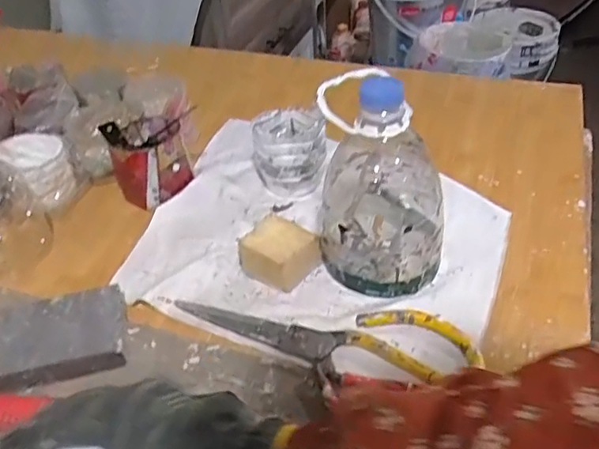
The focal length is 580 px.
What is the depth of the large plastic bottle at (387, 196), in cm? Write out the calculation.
Endpoints: (377, 67), (383, 297)
Physical size ~ 18.3 cm
Size in pixels = sqrt((383 - 377)**2 + (297 - 67)**2) = 230 px
Depth = focal length * physical size / size in pixels = 580 * 18.3 / 230 = 46.1 cm
